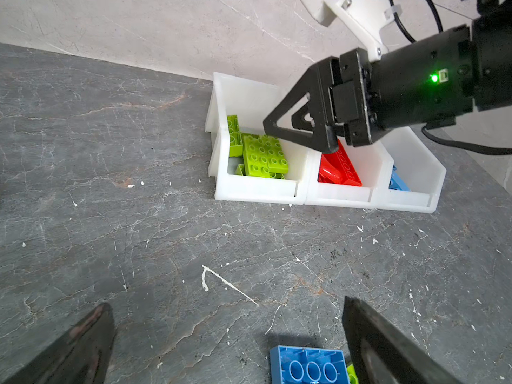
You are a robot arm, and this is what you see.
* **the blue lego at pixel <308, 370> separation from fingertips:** 16.6 cm
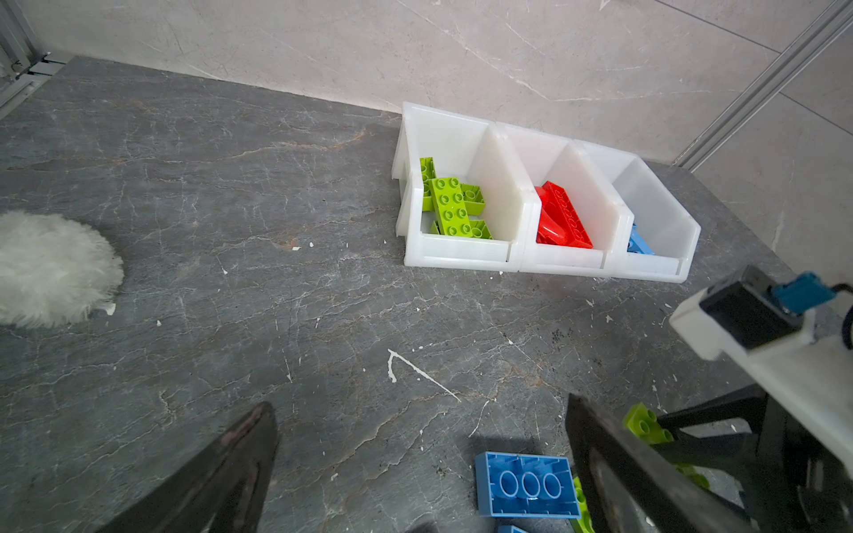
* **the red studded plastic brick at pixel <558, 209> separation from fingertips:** 32.9 cm
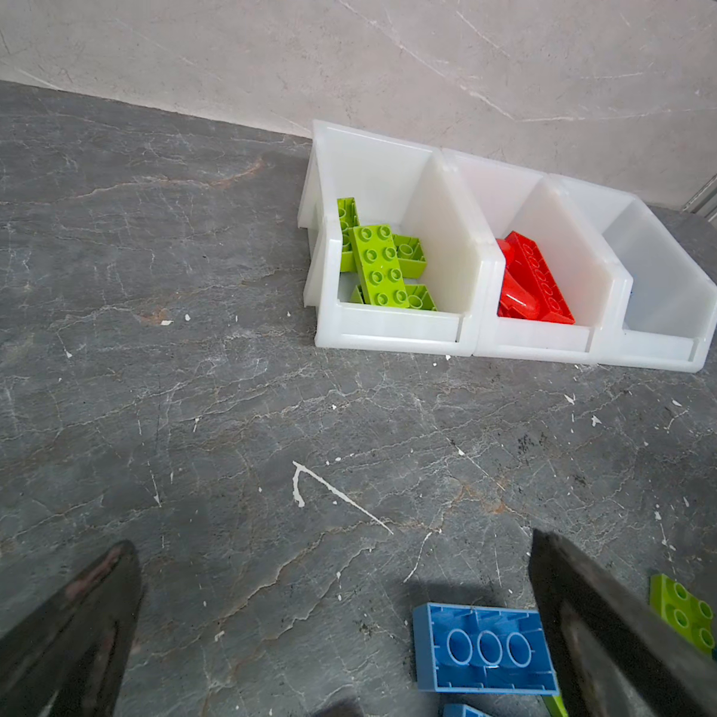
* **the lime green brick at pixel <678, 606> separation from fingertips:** 27.5 cm
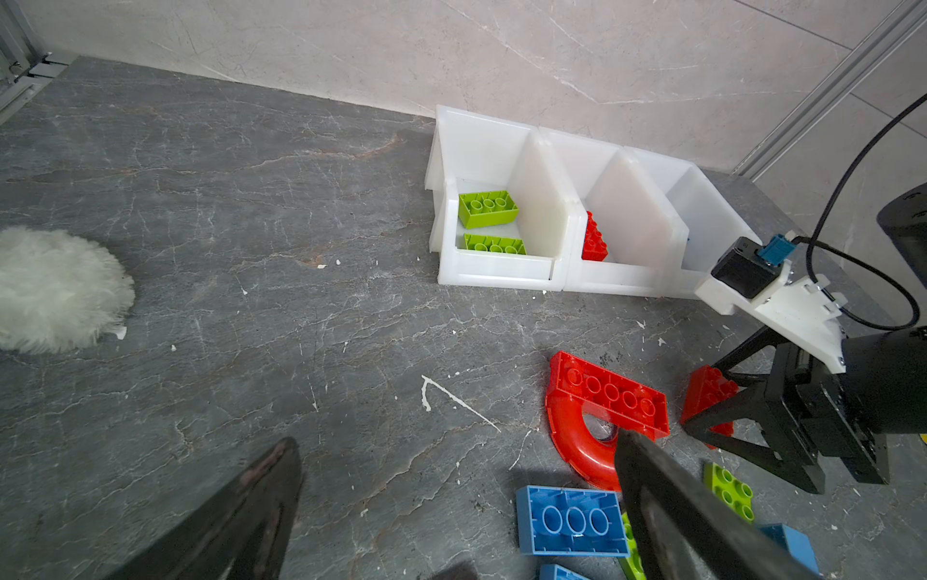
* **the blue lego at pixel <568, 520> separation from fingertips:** 15.9 cm
